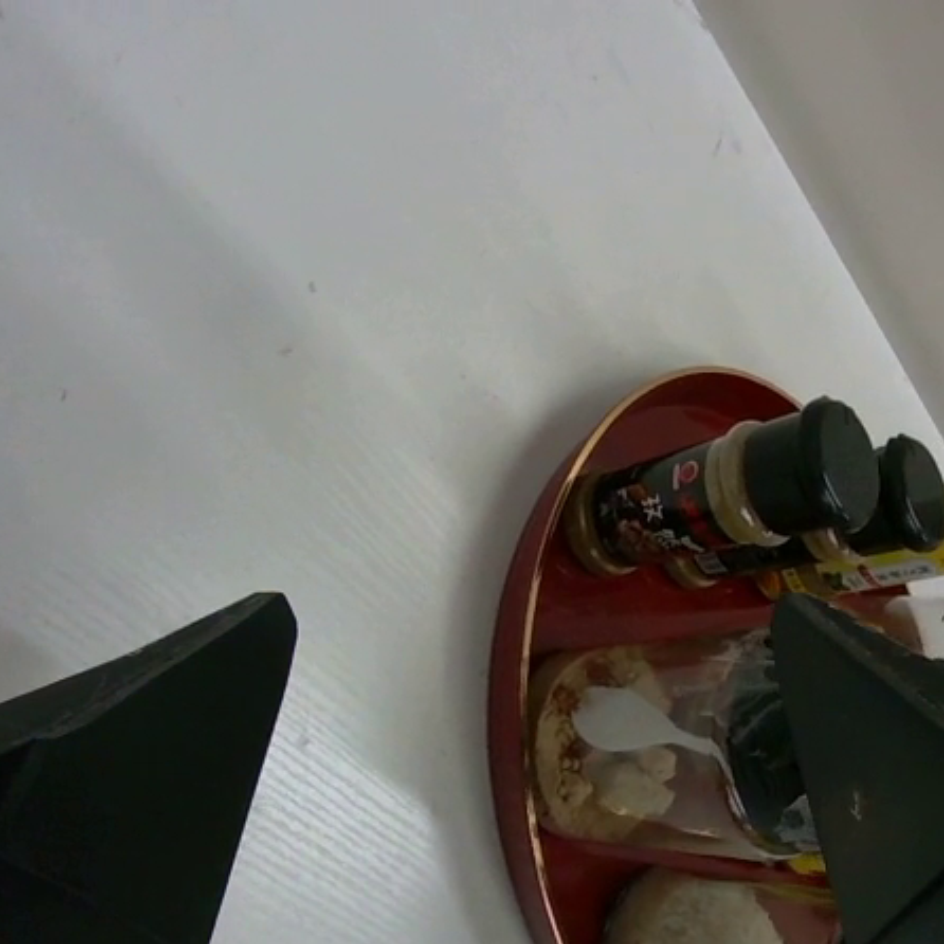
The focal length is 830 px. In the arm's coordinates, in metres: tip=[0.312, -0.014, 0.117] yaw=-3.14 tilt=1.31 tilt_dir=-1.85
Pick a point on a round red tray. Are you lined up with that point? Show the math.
Round red tray: pixel (559, 608)
Where the gripper would land if it went straight down: (258, 667)
Error right in the picture ≈ 0.108 m
Error up in the picture ≈ 0.031 m
Picture right, in the arm's axes = (cos(yaw), sin(yaw)) = (cos(-3.14), sin(-3.14)) = (-1.000, -0.002)
Picture up, in the arm's axes = (-sin(yaw), cos(yaw)) = (0.002, -1.000)
Move = error right * picture right + error up * picture up = 0.108 * (-1.000, -0.002) + 0.031 * (0.002, -1.000) = (-0.108, -0.031) m
New position = tip + move = (0.312, -0.014) + (-0.108, -0.031) = (0.204, -0.045) m
Length of the move = sqrt((-0.108)^2 + (-0.031)^2) = 0.112 m
Lined up (within 0.02 m)? 0.112 >= 0.02, so no
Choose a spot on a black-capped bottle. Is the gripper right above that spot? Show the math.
Black-capped bottle: pixel (794, 475)
Where the gripper would land if it went straight down: (258, 667)
Error right in the picture ≈ 0.107 m
Error up in the picture ≈ 0.056 m
Picture right, in the arm's axes = (cos(yaw), sin(yaw)) = (cos(-3.14), sin(-3.14)) = (-1.000, -0.002)
Picture up, in the arm's axes = (-sin(yaw), cos(yaw)) = (0.002, -1.000)
Move = error right * picture right + error up * picture up = 0.107 * (-1.000, -0.002) + 0.056 * (0.002, -1.000) = (-0.107, -0.056) m
New position = tip + move = (0.312, -0.014) + (-0.107, -0.056) = (0.205, -0.070) m
Length of the move = sqrt((-0.107)^2 + (-0.056)^2) = 0.121 m
Lined up (within 0.02 m)? 0.121 >= 0.02, so no
